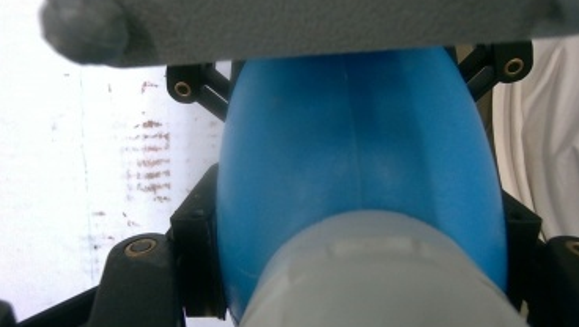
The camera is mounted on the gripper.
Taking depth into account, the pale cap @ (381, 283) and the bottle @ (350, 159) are 2.4 centimeters apart.
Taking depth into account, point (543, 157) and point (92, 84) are 42.3 centimeters apart.
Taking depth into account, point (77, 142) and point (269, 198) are 30.2 centimeters apart.
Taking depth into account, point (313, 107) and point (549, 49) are 36.6 centimeters apart.
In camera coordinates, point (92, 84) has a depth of 30.2 centimeters.
